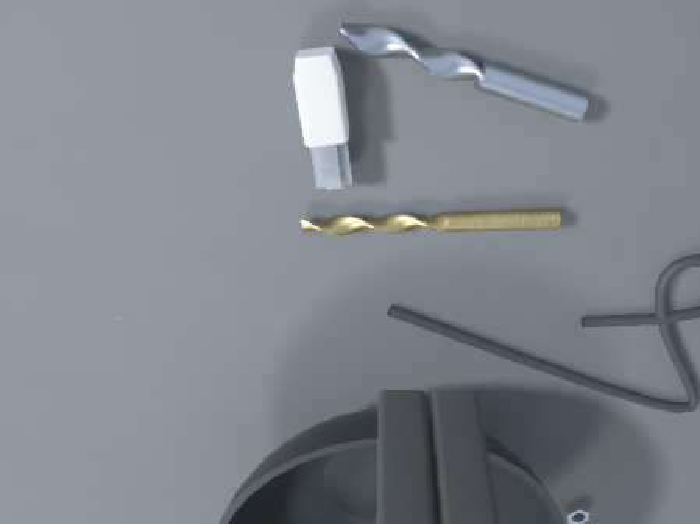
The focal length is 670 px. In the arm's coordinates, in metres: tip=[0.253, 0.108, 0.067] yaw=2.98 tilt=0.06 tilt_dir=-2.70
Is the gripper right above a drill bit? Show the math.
Drill bit: at (441, 222)
Where the gripper would land: (394, 208)
Gap right in the image ≈ 0.017 m
Gap up in the image ≈ -0.002 m
Image right, in the arm's axes = (cos(yaw), sin(yaw)) = (cos(2.98), sin(2.98)) = (-0.987, 0.161)
Image up, in the arm's axes = (-sin(yaw), cos(yaw)) = (-0.161, -0.987)
Move = gap right · image right + gap up · image up = 0.017 · (-0.987, 0.161) + (-0.002) · (-0.161, -0.987) = (-0.016, 0.005) m
Goal = tip + move = (0.253, 0.108) + (-0.016, 0.005) = (0.237, 0.113) m
Distance to move = √((-0.016)² + 0.005²) = 0.017 m
Lined up (within 0.02 m)? 0.017 < 0.02, so yes
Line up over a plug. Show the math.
Plug: at (323, 116)
Where the gripper would land: (394, 208)
Gap right in the image ≈ -0.022 m
Gap up in the image ≈ 0.037 m
Image right, in the arm's axes = (cos(yaw), sin(yaw)) = (cos(2.98), sin(2.98)) = (-0.987, 0.161)
Image up, in the arm's axes = (-sin(yaw), cos(yaw)) = (-0.161, -0.987)
Move = gap right · image right + gap up · image up = -0.022 · (-0.987, 0.161) + 0.037 · (-0.161, -0.987) = (0.016, -0.040) m
Goal = tip + move = (0.253, 0.108) + (0.016, -0.040) = (0.269, 0.068) m
Distance to move = √(0.016² + (-0.040)²) = 0.043 m
Lined up before moving (within 0.02 m)? 0.043 ≥ 0.02, so no
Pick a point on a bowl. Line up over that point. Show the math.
Bowl: at (343, 501)
Where the gripper would land: (394, 208)
Gap right in the image ≈ -0.019 m
Gap up in the image ≈ -0.142 m
Image right, in the arm's axes = (cos(yaw), sin(yaw)) = (cos(2.98), sin(2.98)) = (-0.987, 0.161)
Image up, in the arm's axes = (-sin(yaw), cos(yaw)) = (-0.161, -0.987)
Move = gap right · image right + gap up · image up = -0.019 · (-0.987, 0.161) + (-0.142) · (-0.161, -0.987) = (0.042, 0.137) m
Goal = tip + move = (0.253, 0.108) + (0.042, 0.137) = (0.295, 0.245) m
Distance to move = √(0.042² + 0.137²) = 0.143 m
Lined up before moving (within 0.02 m)? 0.143 ≥ 0.02, so no
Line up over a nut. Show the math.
Nut: at (577, 513)
Where the gripper would land: (394, 208)
Gap right in the image ≈ 0.091 m
Gap up in the image ≈ -0.158 m
Image right, in the arm's axes = (cos(yaw), sin(yaw)) = (cos(2.98), sin(2.98)) = (-0.987, 0.161)
Image up, in the arm's axes = (-sin(yaw), cos(yaw)) = (-0.161, -0.987)
Move = gap right · image right + gap up · image up = 0.091 · (-0.987, 0.161) + (-0.158) · (-0.161, -0.987) = (-0.064, 0.171) m
Goal = tip + move = (0.253, 0.108) + (-0.064, 0.171) = (0.189, 0.279) m
Distance to move = √((-0.064)² + 0.171²) = 0.183 m
Lined up before moving (within 0.02 m)? 0.183 ≥ 0.02, so no
